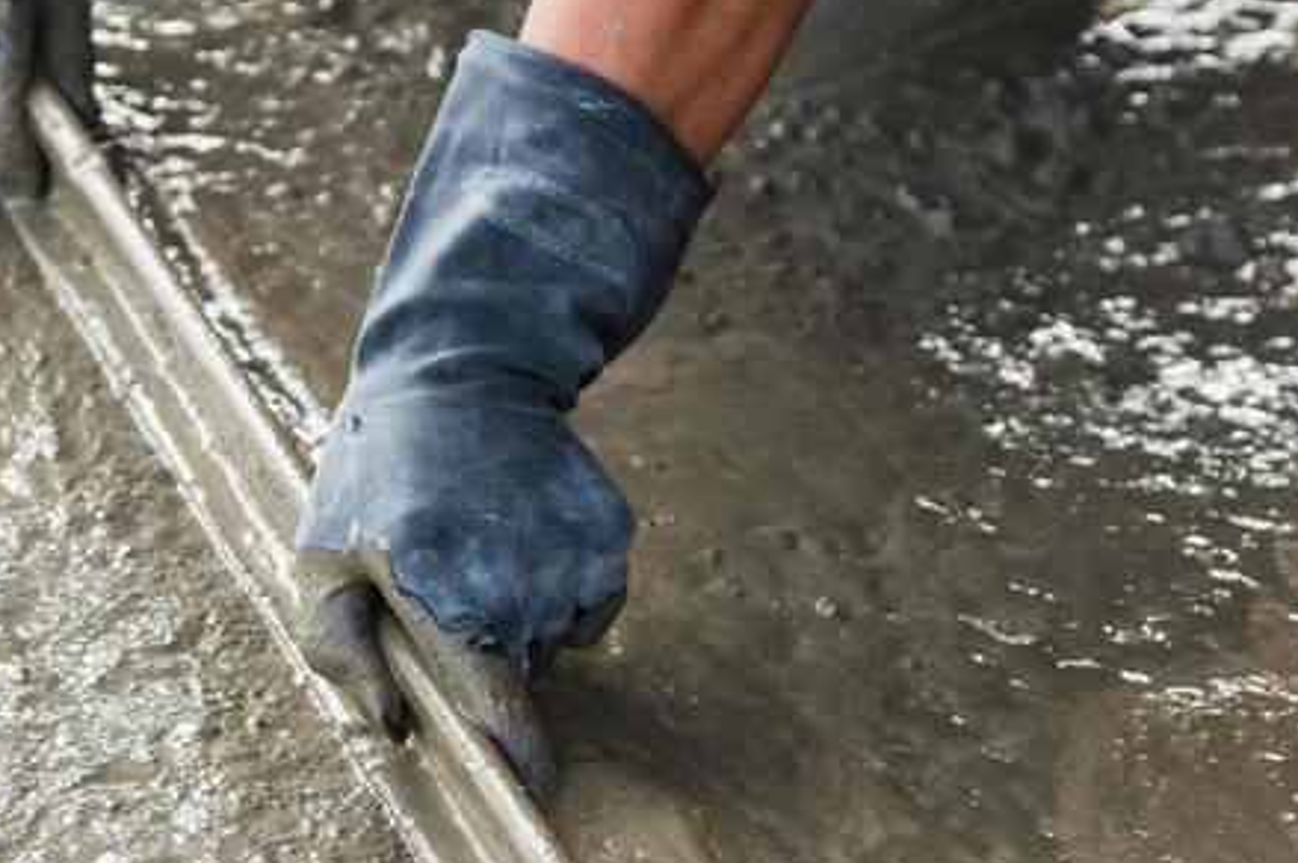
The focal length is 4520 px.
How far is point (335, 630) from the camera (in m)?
1.504
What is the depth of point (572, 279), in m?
1.515
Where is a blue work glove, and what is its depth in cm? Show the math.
Location: (492, 394)
Edges: (403, 731), (569, 63)
Span in the image = sqrt((569 - 403)^2 + (731 - 63)^2) = 688 px
Real span: about 22.9 cm
Distance = focal length * real span / span in the image = 4520 * 22.9 / 688 = 150.4 cm
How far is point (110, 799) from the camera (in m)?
1.506
